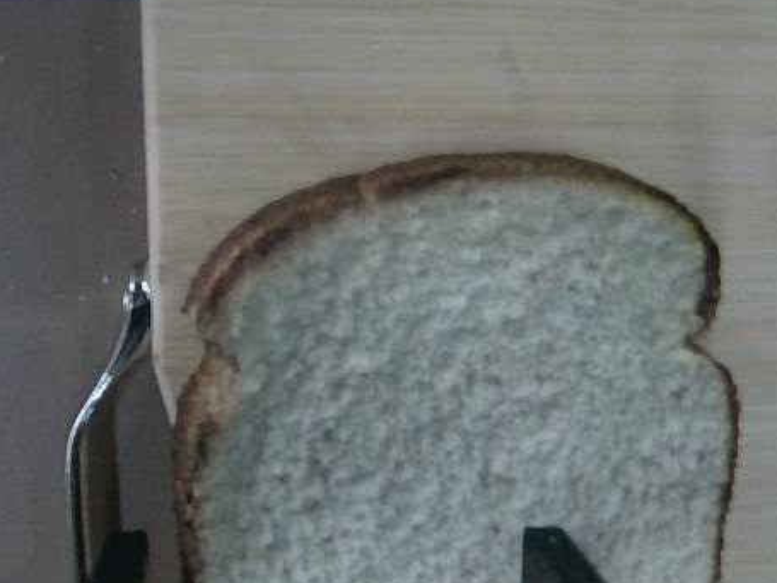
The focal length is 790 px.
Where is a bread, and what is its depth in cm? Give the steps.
Position in the image: (453, 359)
Opposite edges: (178, 419), (736, 419)
Span in pixels = 736 − 178 = 558 px
True span ≈ 10.3 cm
Distance from the camera = focal length × true span ÷ span in pixels = 790 × 10.3 ÷ 558 = 14.6 cm
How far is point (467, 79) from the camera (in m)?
0.139
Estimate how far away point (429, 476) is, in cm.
14.5
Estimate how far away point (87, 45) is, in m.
0.144
